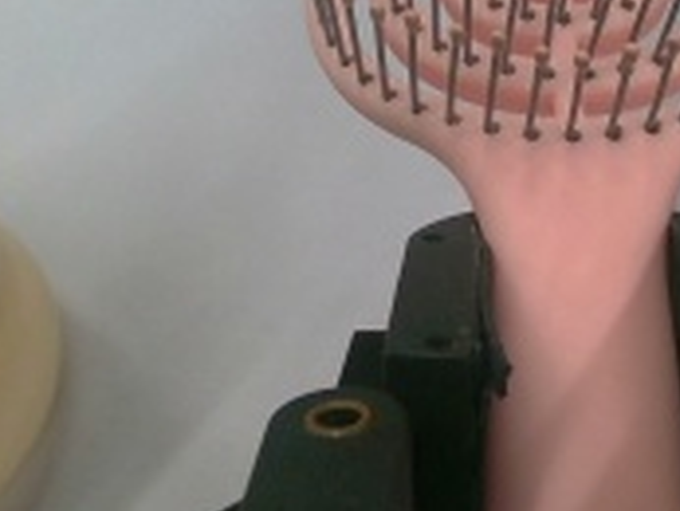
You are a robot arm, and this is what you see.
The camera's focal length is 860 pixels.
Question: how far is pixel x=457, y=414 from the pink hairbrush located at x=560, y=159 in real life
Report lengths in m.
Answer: 0.031 m

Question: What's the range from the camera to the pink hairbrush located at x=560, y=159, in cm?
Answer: 8.7 cm

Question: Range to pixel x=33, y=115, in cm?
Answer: 28.0 cm

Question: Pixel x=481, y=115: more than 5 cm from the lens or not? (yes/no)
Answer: yes

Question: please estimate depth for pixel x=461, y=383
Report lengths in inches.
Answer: 2.8 in

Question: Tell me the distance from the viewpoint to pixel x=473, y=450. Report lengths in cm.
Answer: 7.3 cm

